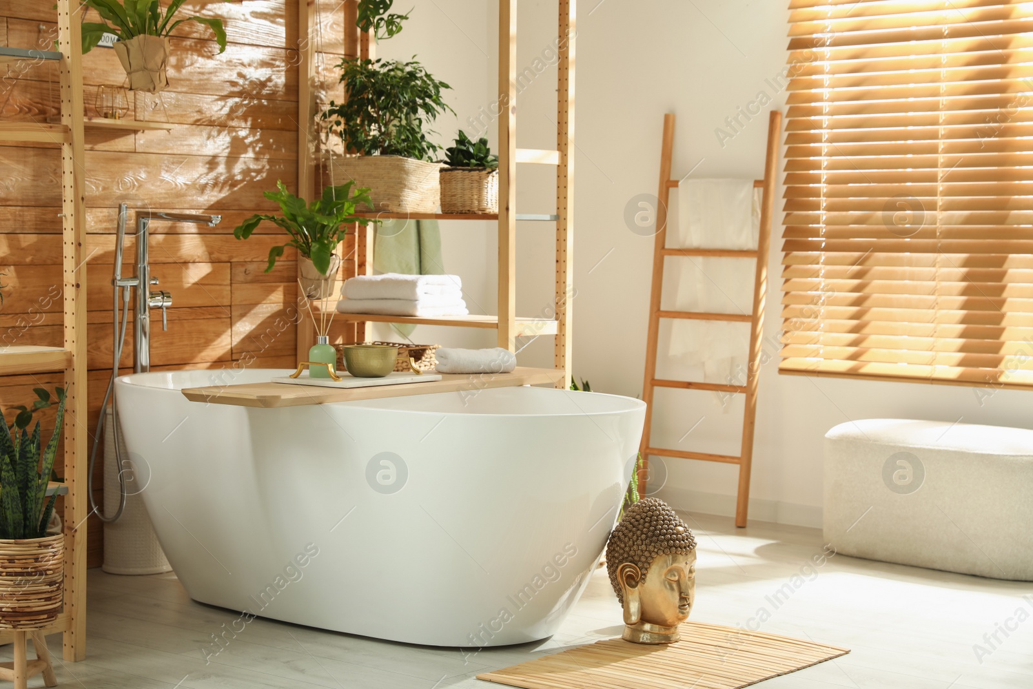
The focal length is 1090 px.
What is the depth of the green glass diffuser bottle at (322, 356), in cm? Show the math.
Edges: (320, 336), (323, 378)
Real size ≈ 12.0 cm
Size in pixels = sqrt((323 - 320)^2 + (378 - 336)^2) = 42 px
Depth = focal length * real size / size in pixels = 1090 * 12.0 / 42 = 311.4 cm
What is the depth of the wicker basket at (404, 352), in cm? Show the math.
Edges: (336, 354), (435, 356)
Real size ≈ 32.7 cm
Size in pixels = sqrt((435 - 336)^2 + (356 - 354)^2) = 99 px
Depth = focal length * real size / size in pixels = 1090 * 32.7 / 99 = 360.0 cm
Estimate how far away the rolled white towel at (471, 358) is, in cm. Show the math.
Edges: (436, 359), (516, 359)
Real size ≈ 24.4 cm
Size in pixels = 516 - 436 = 80 px
Depth = focal length * real size / size in pixels = 1090 * 24.4 / 80 = 332.4 cm
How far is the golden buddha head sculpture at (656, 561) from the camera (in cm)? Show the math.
Edges: (651, 497), (651, 643)
Real size ≈ 38.2 cm
Size in pixels = 643 - 497 = 146 px
Depth = focal length * real size / size in pixels = 1090 * 38.2 / 146 = 285.2 cm
